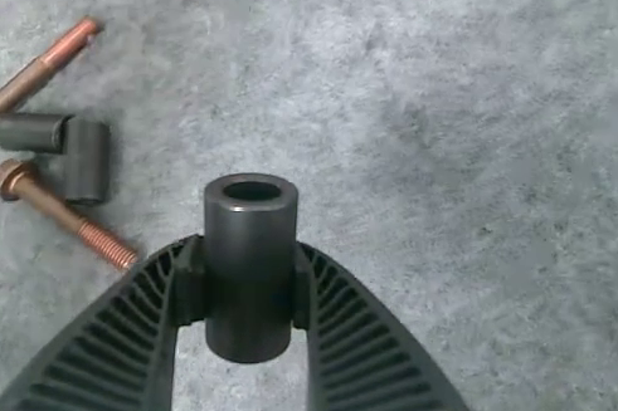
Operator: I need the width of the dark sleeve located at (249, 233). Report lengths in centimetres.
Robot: 2
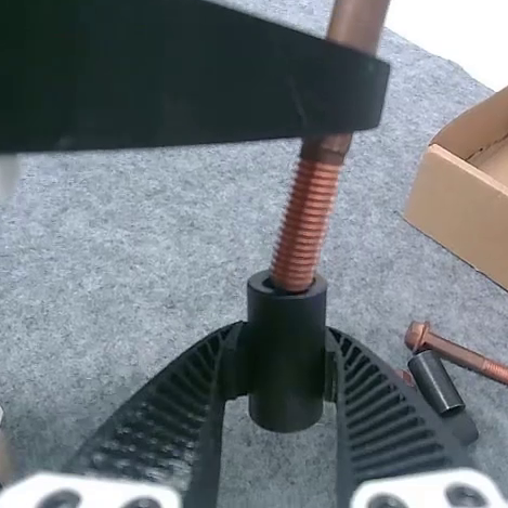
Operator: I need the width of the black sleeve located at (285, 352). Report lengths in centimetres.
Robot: 2
